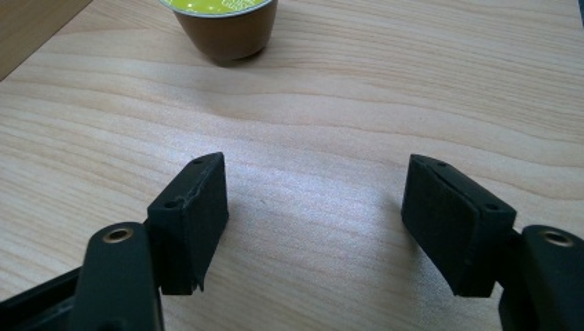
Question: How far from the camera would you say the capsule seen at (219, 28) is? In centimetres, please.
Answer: about 11.1 centimetres

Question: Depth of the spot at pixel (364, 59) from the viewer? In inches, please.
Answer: about 5.6 inches

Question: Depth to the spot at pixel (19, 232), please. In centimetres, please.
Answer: about 10.2 centimetres

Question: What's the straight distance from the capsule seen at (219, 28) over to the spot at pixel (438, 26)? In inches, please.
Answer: about 4.5 inches

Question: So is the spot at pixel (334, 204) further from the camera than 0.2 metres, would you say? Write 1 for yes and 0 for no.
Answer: 0

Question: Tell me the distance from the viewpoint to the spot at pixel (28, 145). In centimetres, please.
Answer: about 11.9 centimetres

